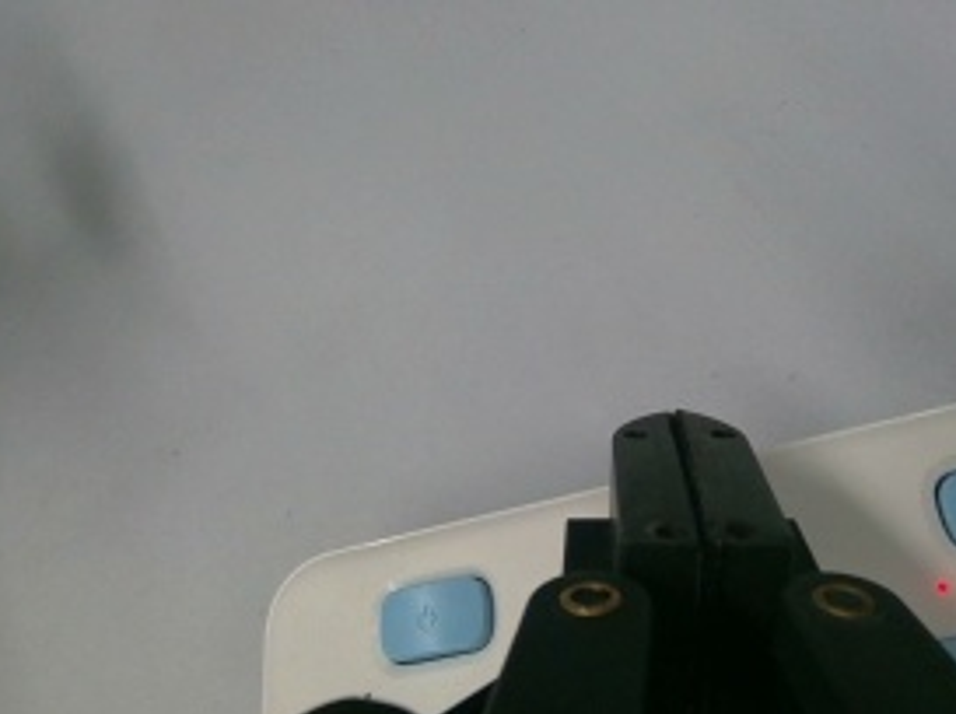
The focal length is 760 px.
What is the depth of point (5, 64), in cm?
27.8
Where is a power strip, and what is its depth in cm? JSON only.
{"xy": [933, 498], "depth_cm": 10.1}
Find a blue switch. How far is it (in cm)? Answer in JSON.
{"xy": [439, 610], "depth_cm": 11.6}
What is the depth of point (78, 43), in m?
0.267
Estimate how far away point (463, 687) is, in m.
0.111
